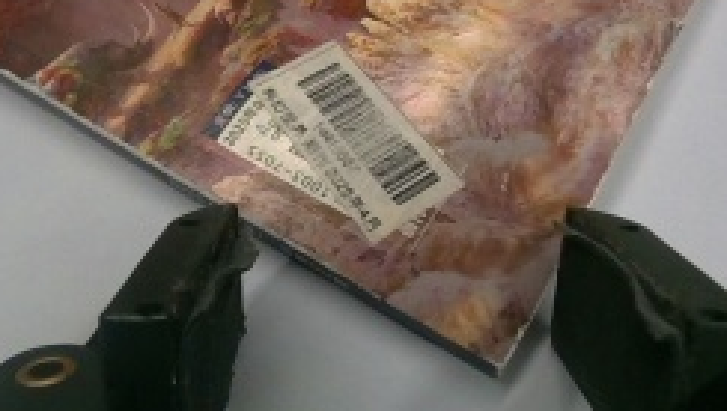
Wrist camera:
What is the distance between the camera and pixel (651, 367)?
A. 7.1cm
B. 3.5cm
A.
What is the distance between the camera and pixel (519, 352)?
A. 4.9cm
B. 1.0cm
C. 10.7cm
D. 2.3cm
C.
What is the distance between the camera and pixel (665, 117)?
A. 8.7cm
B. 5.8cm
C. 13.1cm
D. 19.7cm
C.
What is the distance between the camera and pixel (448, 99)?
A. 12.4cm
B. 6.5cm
A.
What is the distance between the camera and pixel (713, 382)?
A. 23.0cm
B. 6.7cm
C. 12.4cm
B.
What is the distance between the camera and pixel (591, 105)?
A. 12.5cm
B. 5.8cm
A.
